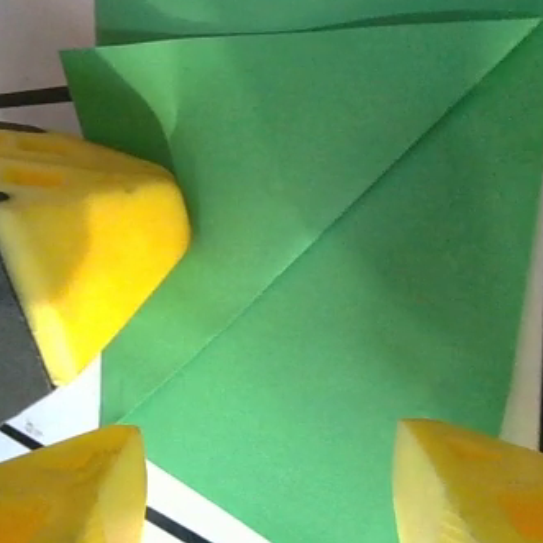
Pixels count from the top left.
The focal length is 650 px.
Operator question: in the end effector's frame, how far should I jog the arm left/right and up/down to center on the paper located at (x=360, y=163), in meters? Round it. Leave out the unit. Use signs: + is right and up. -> 0.02, 0.03
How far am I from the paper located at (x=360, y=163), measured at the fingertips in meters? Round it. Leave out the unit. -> 0.05
